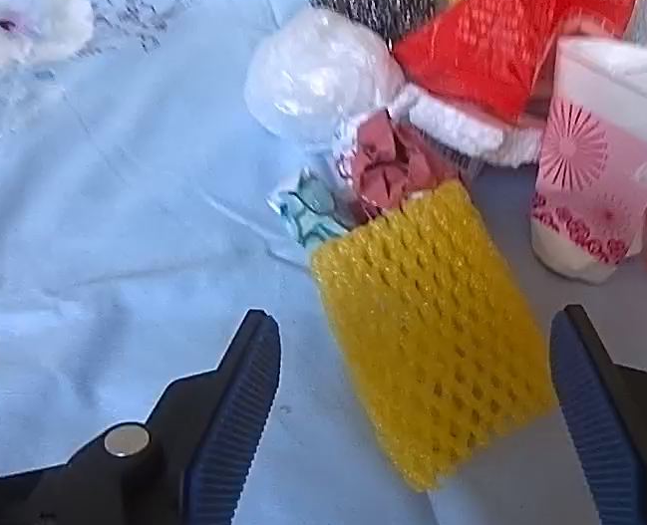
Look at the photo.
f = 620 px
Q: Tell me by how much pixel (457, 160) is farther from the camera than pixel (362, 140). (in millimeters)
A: Close to 48 mm.
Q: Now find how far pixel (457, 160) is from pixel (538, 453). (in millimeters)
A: 108 mm or so.
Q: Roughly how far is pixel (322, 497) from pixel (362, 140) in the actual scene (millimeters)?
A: That's roughly 105 mm.
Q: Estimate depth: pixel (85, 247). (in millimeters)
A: Pixel (85, 247) sits about 215 mm away.
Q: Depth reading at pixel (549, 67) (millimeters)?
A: Somewhere near 208 mm.
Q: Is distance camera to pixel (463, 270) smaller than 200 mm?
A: Yes
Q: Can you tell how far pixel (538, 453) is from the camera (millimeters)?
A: The camera is 184 mm from pixel (538, 453).
